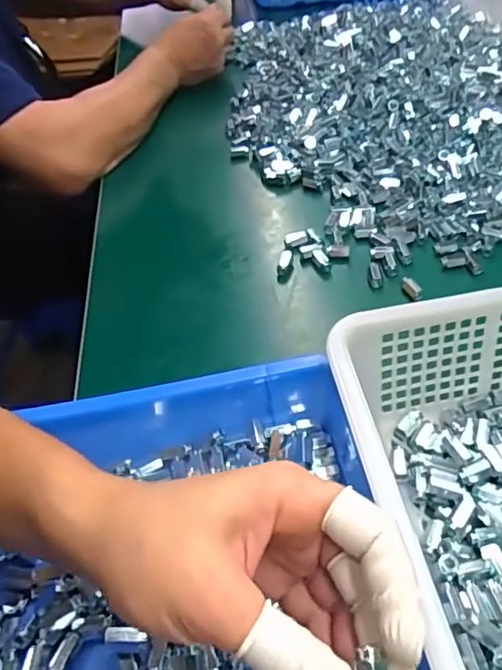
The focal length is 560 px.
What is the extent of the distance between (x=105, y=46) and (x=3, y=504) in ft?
5.93

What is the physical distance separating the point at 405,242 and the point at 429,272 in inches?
1.54

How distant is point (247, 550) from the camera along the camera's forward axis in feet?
0.68

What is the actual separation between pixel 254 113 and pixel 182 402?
0.46 metres

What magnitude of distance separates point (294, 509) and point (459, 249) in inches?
14.75

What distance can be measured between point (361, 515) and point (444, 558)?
0.469ft

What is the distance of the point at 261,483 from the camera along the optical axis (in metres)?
0.21

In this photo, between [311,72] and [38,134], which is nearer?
[38,134]

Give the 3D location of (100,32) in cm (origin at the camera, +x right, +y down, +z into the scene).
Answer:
(-46.1, -93.0, 171.1)

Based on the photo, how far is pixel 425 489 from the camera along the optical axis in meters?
0.35

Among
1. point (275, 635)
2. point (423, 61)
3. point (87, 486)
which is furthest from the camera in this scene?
point (423, 61)

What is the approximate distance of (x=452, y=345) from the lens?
37.3 cm

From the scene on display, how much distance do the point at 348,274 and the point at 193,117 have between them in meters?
0.36

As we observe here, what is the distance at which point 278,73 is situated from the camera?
0.73 meters

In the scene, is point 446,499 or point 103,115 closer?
point 446,499

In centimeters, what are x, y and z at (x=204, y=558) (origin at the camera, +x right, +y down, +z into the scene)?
(-1.5, 7.6, 19.5)

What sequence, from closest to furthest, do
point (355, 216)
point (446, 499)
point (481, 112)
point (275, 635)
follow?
point (275, 635), point (446, 499), point (355, 216), point (481, 112)

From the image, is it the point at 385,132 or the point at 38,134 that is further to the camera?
the point at 385,132

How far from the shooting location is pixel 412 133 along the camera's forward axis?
0.63 metres

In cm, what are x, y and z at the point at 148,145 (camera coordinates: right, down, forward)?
(-12.4, -23.2, 68.4)

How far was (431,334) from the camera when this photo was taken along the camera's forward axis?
1.195 ft

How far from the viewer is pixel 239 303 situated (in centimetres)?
50.0

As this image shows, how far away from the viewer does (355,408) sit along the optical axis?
36.1cm
